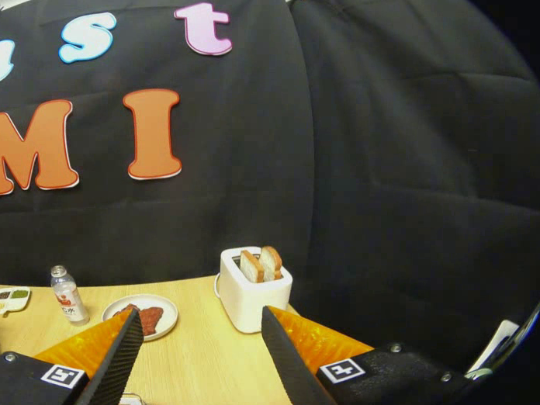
> How far into the scene is the spot at <36, 46>, counting from the camera? Report lengths in cm. Use a full sentence.
The spot at <36, 46> appears at a camera distance of 36 centimeters.
> Work out whether the spot at <323, 75> or the spot at <205, 42> is the more distant one. Use a full sentence.
Of the spot at <323, 75> and the spot at <205, 42>, the one with the larger depth is the spot at <323, 75>.
> i need the depth for the spot at <91, 105>
Report lengths in cm. Use a full sentence.
Measured from the camera, the spot at <91, 105> is 52 centimeters away.
> What depth does the camera see the spot at <167, 99> at? Report lengths in cm. Answer in a sentence.
The distance between the camera and the spot at <167, 99> comes out to 63 centimeters.
> Camera distance of the spot at <357, 271>? Report lengths in cm. Tell me briefly.
The spot at <357, 271> sits 77 centimeters from the camera.
